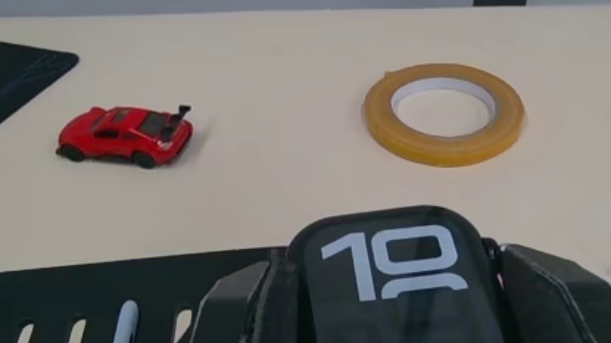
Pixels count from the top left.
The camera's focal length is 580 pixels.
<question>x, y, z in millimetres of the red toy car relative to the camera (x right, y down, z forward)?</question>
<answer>(-148, -55, 418)</answer>
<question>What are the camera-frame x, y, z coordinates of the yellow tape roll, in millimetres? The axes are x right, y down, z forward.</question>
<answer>(87, -75, 442)</answer>
